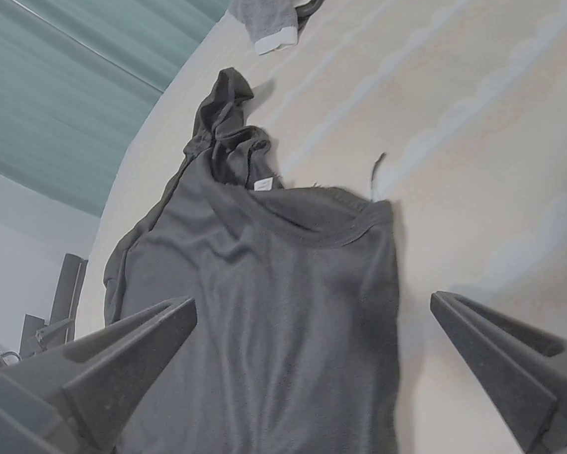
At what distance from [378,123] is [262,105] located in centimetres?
17.1

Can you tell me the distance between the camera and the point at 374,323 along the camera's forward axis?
0.379 ft

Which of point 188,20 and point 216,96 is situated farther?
point 188,20

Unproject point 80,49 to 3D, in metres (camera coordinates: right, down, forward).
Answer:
(-1.319, -1.017, 1.133)

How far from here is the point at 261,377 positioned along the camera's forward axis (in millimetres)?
162

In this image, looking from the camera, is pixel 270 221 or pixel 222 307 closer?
pixel 270 221

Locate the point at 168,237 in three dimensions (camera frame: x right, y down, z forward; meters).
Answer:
(-0.158, 0.019, 0.346)

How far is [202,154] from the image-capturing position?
299mm

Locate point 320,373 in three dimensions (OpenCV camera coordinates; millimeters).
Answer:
(18, 78, 132)

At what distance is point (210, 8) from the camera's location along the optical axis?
112.3cm

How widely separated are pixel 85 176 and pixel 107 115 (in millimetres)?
742

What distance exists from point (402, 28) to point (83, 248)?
2.917 metres

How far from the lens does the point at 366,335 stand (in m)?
0.117

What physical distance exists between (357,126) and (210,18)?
1591 millimetres

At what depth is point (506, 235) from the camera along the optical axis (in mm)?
87

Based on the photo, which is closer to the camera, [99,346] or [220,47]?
[99,346]

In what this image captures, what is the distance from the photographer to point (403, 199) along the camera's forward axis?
129 millimetres

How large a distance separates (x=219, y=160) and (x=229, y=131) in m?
0.036

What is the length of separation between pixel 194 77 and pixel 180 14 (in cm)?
93.6

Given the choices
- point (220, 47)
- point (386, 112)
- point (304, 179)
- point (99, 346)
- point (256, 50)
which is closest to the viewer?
point (99, 346)

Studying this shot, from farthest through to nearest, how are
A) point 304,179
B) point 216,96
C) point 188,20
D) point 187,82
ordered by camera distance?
point 188,20 > point 187,82 > point 216,96 > point 304,179

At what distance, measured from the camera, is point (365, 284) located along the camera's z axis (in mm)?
124

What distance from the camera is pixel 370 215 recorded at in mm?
132
